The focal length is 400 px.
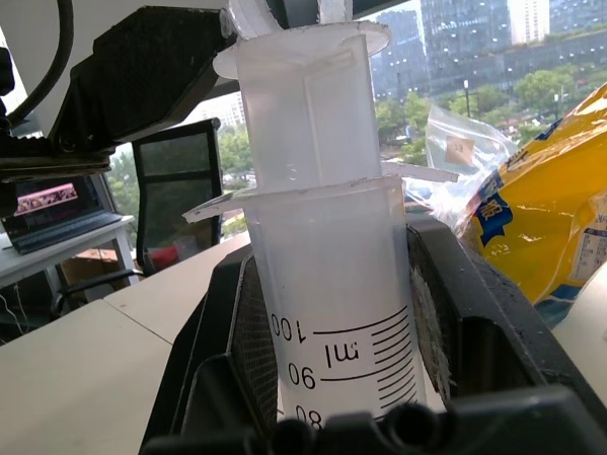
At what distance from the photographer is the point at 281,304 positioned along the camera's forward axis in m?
0.083

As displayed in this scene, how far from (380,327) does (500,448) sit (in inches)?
1.39

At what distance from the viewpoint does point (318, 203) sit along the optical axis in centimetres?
7.5

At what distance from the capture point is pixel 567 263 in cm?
26.5

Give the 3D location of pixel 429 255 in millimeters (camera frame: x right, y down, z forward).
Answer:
(24, 5, 78)

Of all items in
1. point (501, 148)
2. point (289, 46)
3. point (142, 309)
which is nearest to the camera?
point (289, 46)

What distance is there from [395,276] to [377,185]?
0.019 metres

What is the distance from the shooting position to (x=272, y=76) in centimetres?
7.4

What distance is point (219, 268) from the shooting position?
85mm

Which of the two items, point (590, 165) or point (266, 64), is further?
point (590, 165)

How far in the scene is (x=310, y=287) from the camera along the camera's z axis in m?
0.079

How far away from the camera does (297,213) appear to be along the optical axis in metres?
0.077

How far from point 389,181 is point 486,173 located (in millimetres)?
328

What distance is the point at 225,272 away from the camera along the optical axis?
0.083 m

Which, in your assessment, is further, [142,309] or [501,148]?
[142,309]

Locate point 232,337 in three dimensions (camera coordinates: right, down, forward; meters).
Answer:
(-0.012, 0.018, 0.066)

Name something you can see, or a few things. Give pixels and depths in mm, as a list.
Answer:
- syringe (333, 285): 78 mm
